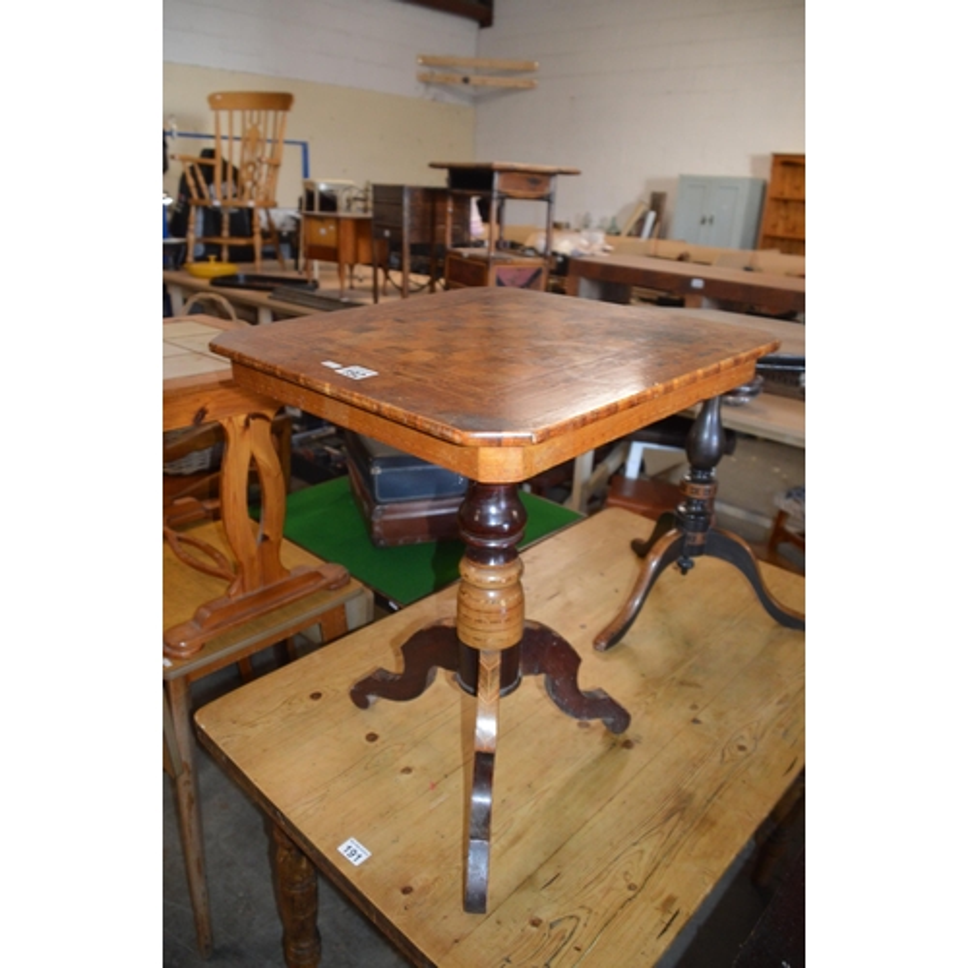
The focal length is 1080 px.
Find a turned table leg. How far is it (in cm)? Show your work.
Location: (490, 655)
Edge pixels: (483, 910), (494, 484)
Apparent size = sqrt((494 - 483)^2 + (910 - 484)^2) = 426 px
Real size ≈ 60.0 cm
Distance from the camera = focal length * real size / apparent size = 1080 * 60.0 / 426 = 152.1 cm
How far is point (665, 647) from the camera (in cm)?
196.9
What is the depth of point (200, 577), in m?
2.130
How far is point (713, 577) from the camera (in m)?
2.234
